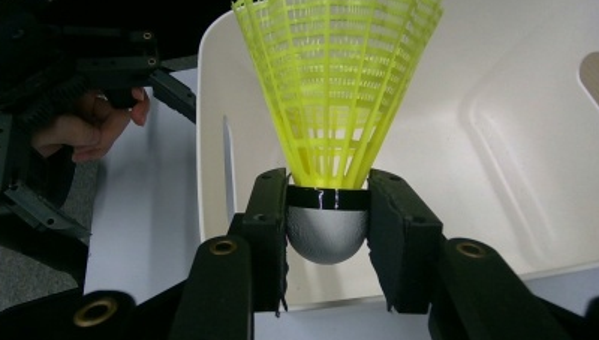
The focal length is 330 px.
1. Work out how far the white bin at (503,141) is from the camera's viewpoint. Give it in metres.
Roughly 0.302 m
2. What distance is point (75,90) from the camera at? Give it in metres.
Roughly 0.200 m
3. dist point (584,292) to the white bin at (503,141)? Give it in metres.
Roughly 0.134 m
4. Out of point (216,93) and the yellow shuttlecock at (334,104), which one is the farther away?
Point (216,93)
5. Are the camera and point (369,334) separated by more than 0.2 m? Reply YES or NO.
YES
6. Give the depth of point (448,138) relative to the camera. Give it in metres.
Roughly 0.313 m
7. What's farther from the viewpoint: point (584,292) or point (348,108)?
Point (584,292)
